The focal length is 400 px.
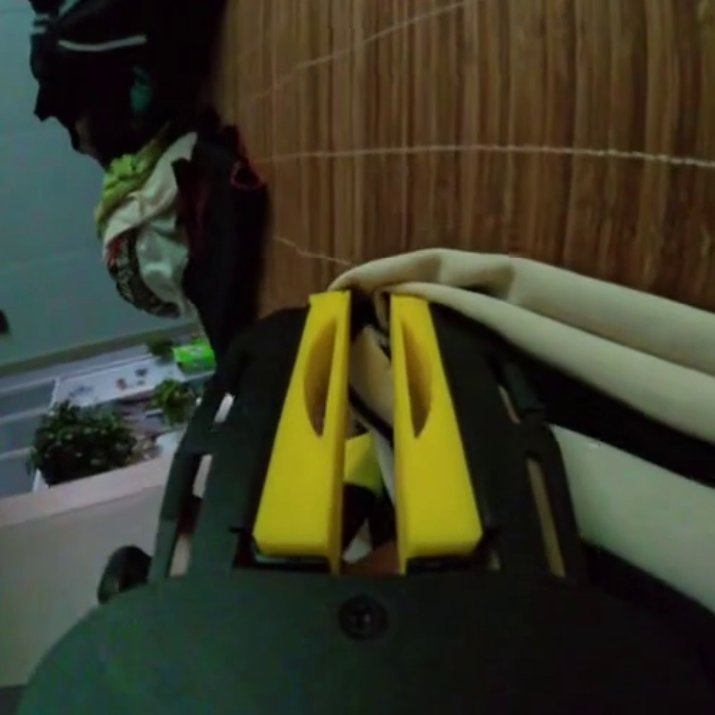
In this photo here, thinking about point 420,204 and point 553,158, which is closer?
point 553,158

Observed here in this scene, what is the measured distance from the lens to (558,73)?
92 millimetres

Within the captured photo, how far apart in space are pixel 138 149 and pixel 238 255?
0.427 metres

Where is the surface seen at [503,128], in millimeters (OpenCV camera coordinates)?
(50, -78, 116)

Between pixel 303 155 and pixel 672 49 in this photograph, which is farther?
pixel 303 155

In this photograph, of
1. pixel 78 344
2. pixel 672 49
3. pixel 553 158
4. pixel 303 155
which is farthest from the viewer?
pixel 78 344

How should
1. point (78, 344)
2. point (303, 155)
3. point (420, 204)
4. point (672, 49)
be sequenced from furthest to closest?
point (78, 344) → point (303, 155) → point (420, 204) → point (672, 49)

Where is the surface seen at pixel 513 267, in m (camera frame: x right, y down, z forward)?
(0.048, -0.027, 0.114)

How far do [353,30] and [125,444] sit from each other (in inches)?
110.81

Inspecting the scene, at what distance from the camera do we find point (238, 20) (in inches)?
11.71

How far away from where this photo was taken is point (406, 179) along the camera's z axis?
167 mm

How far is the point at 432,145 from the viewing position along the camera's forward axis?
0.147m

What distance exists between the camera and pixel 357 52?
0.168 meters

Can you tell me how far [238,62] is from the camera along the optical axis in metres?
0.316

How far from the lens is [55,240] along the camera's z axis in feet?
4.095

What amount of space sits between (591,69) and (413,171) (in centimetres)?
8.9

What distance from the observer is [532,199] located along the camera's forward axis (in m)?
0.116

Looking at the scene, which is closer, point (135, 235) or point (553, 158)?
point (553, 158)

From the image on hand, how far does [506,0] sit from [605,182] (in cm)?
7.4

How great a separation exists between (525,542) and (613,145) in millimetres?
104

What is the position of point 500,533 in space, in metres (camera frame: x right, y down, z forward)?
(0.024, 0.030, 0.062)

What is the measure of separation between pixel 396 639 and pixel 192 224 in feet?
1.932

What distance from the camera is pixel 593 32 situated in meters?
0.077
